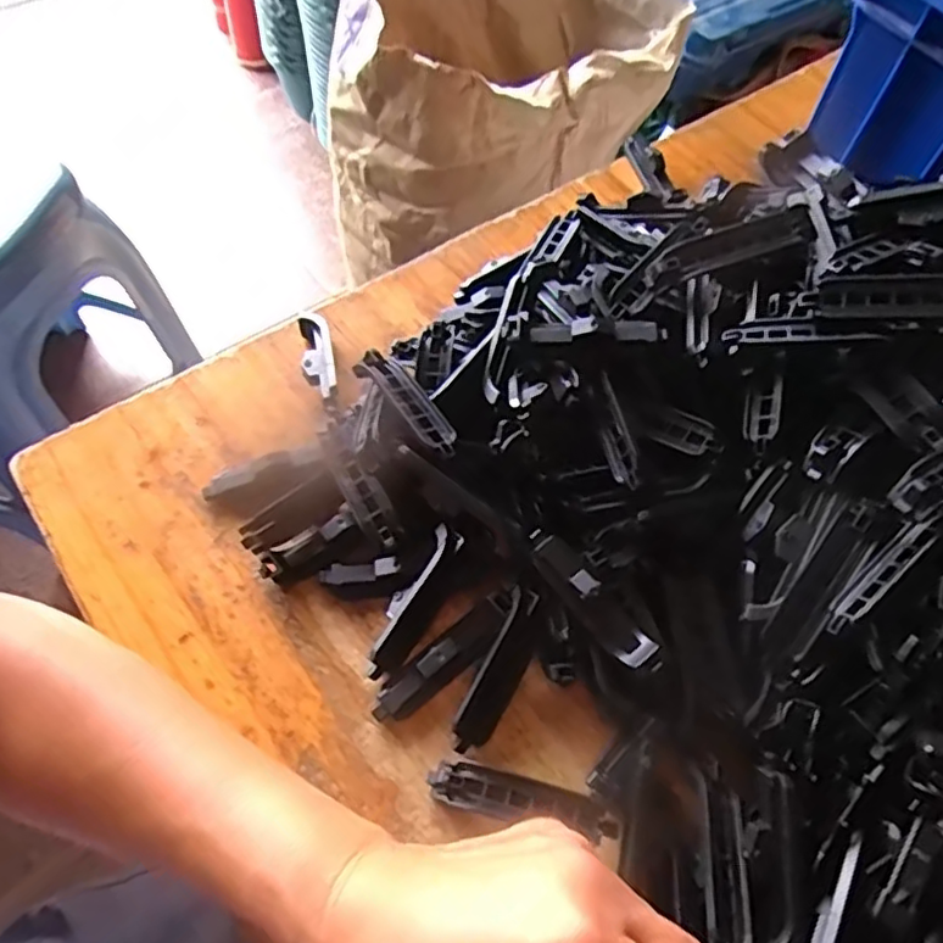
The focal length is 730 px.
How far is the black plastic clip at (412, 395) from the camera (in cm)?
34.4
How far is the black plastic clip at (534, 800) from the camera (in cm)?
30.0
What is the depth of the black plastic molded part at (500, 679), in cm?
31.9
